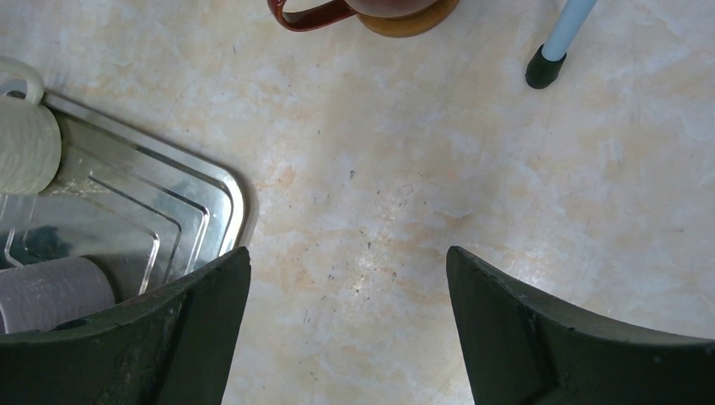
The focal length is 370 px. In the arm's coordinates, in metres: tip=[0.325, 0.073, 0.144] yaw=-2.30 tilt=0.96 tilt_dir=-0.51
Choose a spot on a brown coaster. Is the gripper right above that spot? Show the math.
Brown coaster: at (403, 27)
Where the gripper would land: (402, 242)
Error right in the image ≈ 0.005 m
Error up in the image ≈ 0.157 m
Image right, in the arm's axes = (cos(yaw), sin(yaw)) = (cos(-2.30), sin(-2.30)) = (-0.666, -0.746)
Image up, in the arm's axes = (-sin(yaw), cos(yaw)) = (0.746, -0.666)
Move = error right × image right + error up × image up = 0.005 × (-0.666, -0.746) + 0.157 × (0.746, -0.666) = (0.114, -0.108) m
Target = tip + move = (0.325, 0.073) + (0.114, -0.108) = (0.439, -0.035) m
Distance to move = √(0.114² + (-0.108)²) = 0.157 m
Lined up (within 0.02 m)? 0.157 ≥ 0.02, so no
